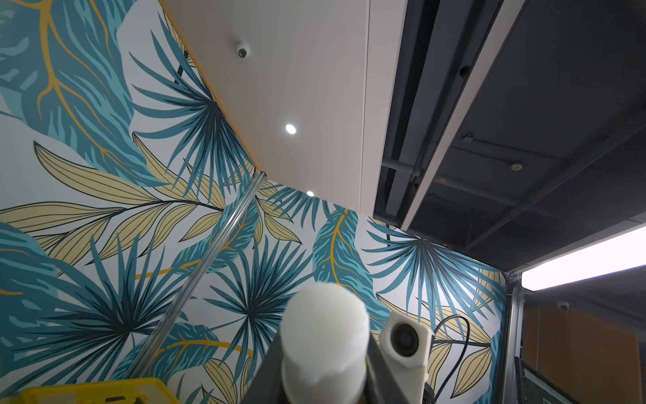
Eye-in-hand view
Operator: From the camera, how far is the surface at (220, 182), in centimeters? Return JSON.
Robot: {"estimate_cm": 85.2}
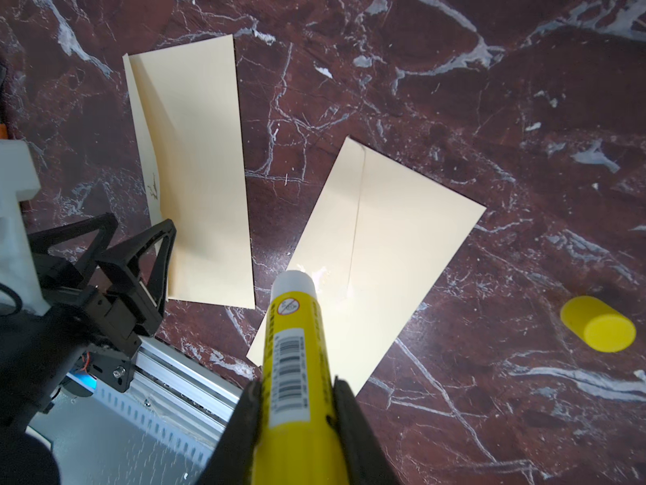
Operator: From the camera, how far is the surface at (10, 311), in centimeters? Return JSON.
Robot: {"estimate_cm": 14.0}
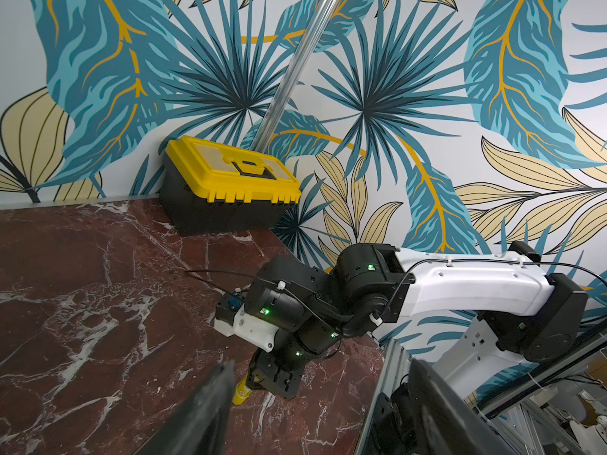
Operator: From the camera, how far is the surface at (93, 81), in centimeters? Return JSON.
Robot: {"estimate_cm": 47.7}
